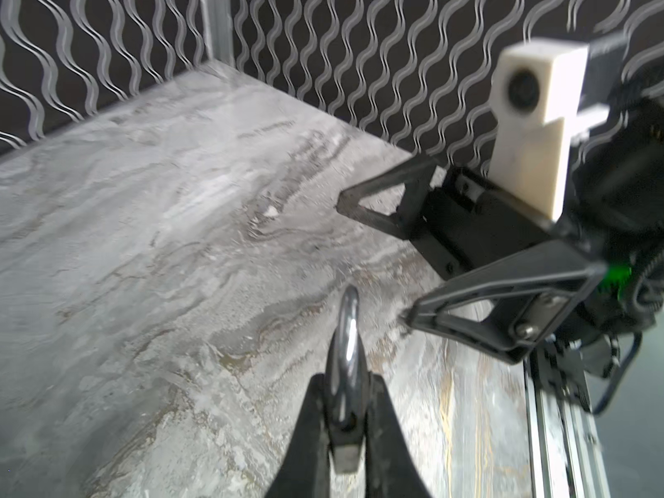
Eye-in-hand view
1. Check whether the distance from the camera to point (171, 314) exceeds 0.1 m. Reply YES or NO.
YES
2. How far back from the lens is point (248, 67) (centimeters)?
66.5 cm
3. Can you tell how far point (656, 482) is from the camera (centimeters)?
31.2 cm
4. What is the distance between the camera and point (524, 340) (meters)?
0.138 m
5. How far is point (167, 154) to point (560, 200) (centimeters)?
48.6 cm
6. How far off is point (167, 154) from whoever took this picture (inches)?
17.1 in
